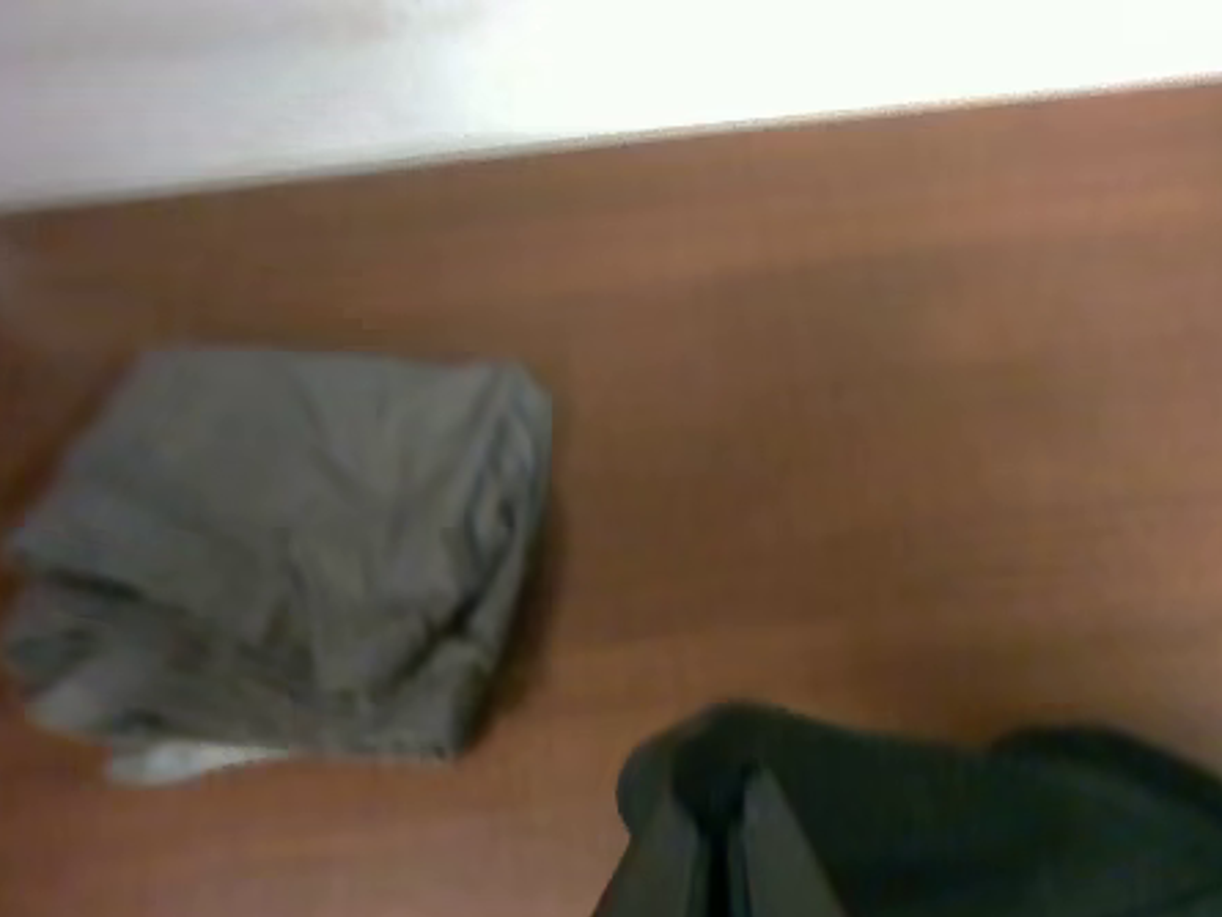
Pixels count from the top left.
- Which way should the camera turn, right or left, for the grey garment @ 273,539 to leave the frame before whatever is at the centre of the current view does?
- right
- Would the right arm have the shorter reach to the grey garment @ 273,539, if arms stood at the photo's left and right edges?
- no
